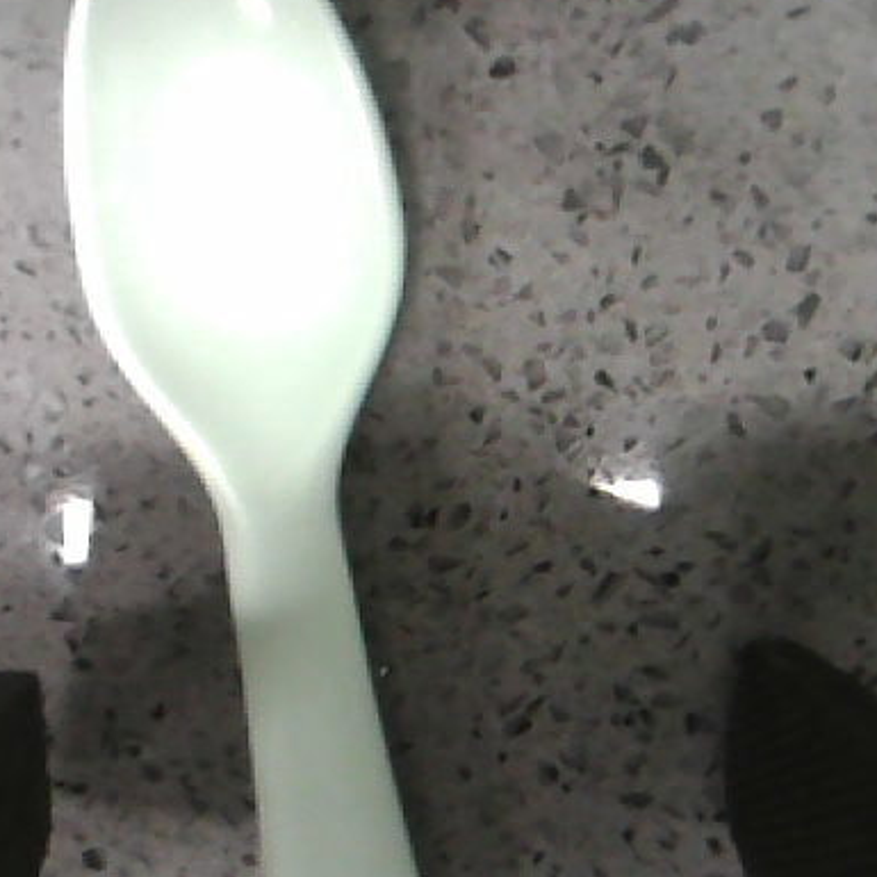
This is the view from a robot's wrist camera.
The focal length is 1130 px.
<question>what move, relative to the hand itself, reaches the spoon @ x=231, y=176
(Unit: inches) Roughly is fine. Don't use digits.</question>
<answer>Left: one inch; up: two inches; forward: zero inches.</answer>
